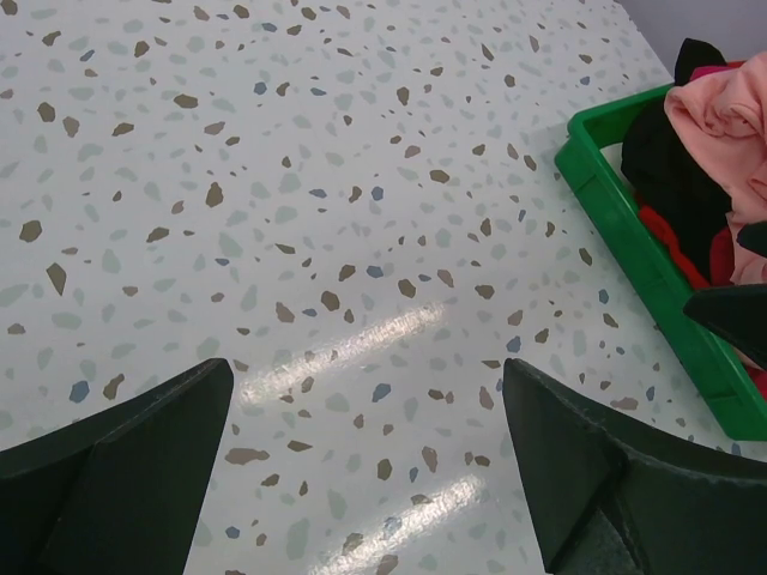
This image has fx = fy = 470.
To line up with the green tray at (710, 359), the gripper should sidestep right.
Horizontal direction the pink cloth at (714, 113) must be moved in the image to align with the gripper: left.
Vertical direction of the pink cloth at (714, 113) from the green tray at (710, 359) in the frame: up
